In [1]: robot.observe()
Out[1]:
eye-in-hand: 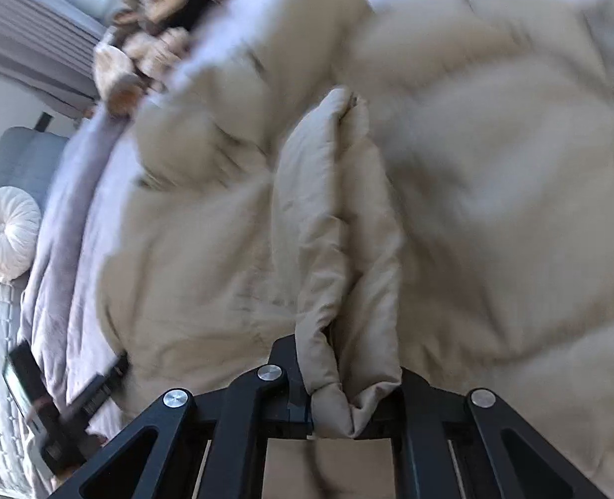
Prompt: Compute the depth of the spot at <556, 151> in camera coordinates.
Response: 11.0 centimeters

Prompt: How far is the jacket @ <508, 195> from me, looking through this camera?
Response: 12.0 centimeters

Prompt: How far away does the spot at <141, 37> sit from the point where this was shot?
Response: 52.1 centimeters

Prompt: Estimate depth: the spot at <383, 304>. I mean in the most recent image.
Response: 8.4 centimeters

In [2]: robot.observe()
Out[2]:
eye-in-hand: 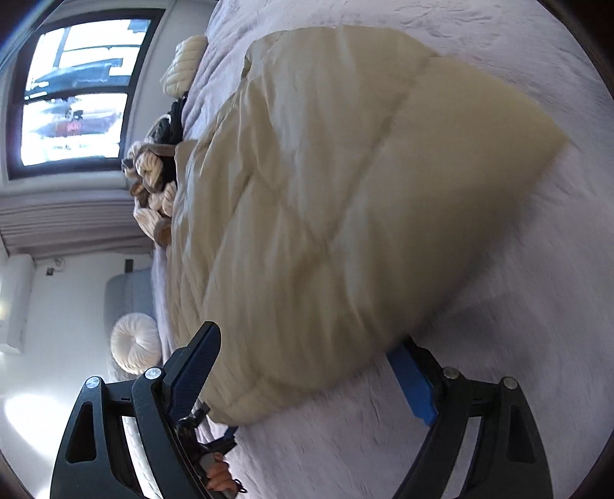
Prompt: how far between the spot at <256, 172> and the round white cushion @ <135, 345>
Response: 144.0 centimeters

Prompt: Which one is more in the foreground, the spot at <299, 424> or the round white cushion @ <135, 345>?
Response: The spot at <299, 424>

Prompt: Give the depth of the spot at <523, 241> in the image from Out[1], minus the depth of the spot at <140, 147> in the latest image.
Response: -55.2 centimeters

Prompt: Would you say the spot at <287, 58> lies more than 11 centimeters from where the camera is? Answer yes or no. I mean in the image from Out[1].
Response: Yes

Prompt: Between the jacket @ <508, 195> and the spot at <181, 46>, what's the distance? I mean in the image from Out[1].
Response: 67.1 centimeters

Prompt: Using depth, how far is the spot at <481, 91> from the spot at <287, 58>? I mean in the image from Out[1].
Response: 12.6 centimeters

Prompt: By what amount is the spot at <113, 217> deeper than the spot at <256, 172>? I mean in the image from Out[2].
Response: 132.7 centimeters

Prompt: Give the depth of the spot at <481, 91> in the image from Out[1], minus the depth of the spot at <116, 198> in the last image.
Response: -121.7 centimeters

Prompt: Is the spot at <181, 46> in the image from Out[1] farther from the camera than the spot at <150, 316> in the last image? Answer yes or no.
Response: No

